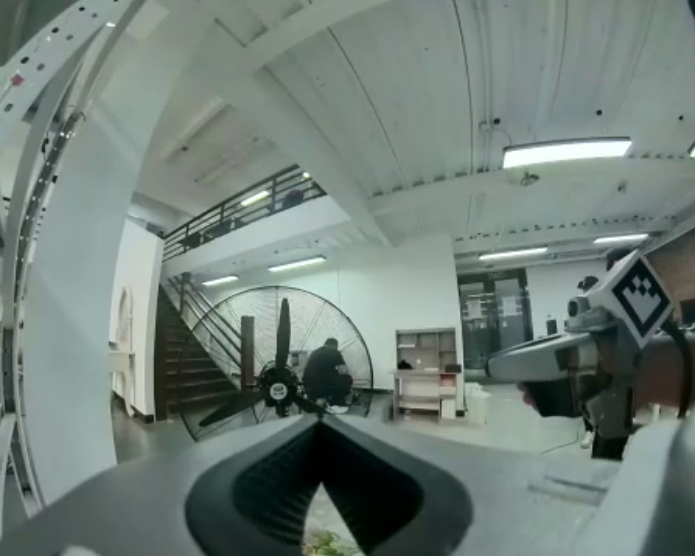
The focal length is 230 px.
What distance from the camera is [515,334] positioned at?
4.706 m

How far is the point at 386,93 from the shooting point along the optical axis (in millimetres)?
1462

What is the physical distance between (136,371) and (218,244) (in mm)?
2480

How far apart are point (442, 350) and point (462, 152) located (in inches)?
97.89

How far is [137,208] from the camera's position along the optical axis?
178.51 inches

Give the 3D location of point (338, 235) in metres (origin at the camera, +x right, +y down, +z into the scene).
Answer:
(-0.139, -0.672, 3.664)

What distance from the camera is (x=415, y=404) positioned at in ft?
10.158

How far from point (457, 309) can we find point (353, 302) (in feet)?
5.145

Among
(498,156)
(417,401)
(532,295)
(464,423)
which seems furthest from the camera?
(532,295)

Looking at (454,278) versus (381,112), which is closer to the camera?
(381,112)

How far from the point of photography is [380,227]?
3.104 meters

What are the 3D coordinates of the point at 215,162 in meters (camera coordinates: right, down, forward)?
(-3.211, -2.994, 5.046)

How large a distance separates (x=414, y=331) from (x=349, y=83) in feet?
9.970

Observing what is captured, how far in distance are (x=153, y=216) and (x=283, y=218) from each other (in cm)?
454.7

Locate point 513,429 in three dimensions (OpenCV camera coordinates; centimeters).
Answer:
(201.2, 170.4, 218.0)

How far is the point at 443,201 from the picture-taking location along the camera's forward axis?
8.261 feet

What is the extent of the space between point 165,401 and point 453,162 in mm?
3821

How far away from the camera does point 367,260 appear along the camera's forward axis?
12.600 ft

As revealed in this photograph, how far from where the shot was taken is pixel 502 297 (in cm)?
496.1

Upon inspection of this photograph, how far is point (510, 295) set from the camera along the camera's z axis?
491.1 centimetres

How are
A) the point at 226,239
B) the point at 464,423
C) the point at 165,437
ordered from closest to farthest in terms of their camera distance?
the point at 165,437 → the point at 464,423 → the point at 226,239

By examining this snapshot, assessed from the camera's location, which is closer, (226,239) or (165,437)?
(165,437)

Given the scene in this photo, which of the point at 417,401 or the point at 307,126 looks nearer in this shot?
the point at 307,126
